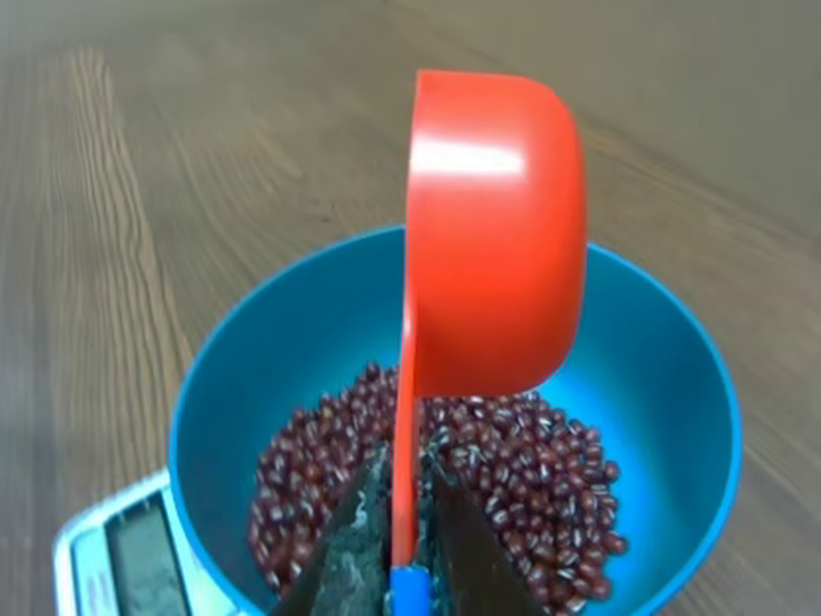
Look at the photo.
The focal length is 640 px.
### Going 4.7 centimeters along the direction the fingers point: short of the scale seen at (128, 573) still? Write 1 for yes and 0 for no.
1

### Gripper needs to face the bright red-orange plastic scoop seen at (497, 199). What's the shift across and up/down? Round it.
That's 1 centimeter right and 4 centimeters up.

### In gripper-forward terms, how far away is the bright red-orange plastic scoop seen at (497, 199) from the tips? Round it.
2 centimeters from the fingertips.

### how far forward along the gripper's pointing direction is the bowl seen at (640, 382) relative to the finger tips
Round it.
Looks like 12 centimeters.

### Tell me the horizontal and vertical moves to align the end effector with the scale seen at (128, 573). Round it.
It needs 11 centimeters left and 14 centimeters down.

### Is the gripper more to the left than the bowl seen at (640, 382) is? Write 1 for yes and 0 for no.
1

